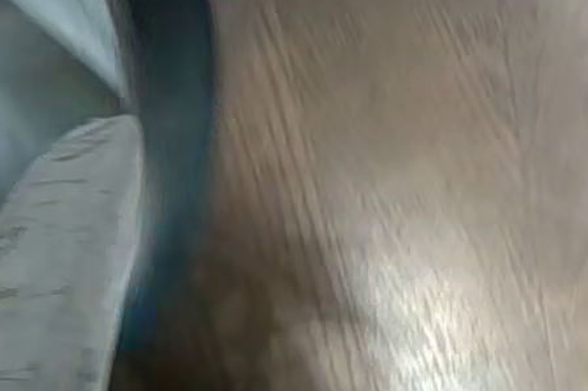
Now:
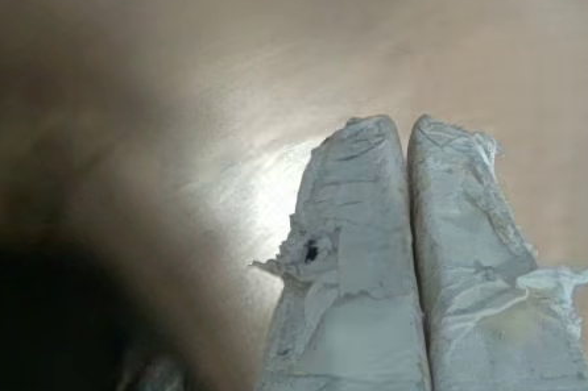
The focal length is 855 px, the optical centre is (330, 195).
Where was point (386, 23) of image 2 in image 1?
out of view
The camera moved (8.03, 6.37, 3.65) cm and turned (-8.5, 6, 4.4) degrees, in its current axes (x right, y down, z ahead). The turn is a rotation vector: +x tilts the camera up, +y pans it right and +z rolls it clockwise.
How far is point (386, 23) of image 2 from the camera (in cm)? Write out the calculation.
In image 1: out of view, so can't triangulate
Depth by eye: about 56.8 cm
